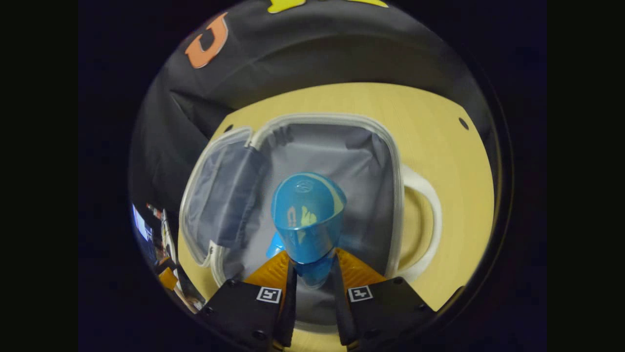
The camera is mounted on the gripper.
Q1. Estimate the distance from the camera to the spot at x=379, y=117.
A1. about 0.306 m

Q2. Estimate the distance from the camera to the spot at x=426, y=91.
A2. about 0.309 m

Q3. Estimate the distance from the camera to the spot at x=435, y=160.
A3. about 0.216 m

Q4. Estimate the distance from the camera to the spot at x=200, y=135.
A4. about 0.479 m

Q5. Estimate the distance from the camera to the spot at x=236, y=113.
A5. about 0.481 m

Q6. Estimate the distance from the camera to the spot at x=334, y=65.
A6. about 0.345 m

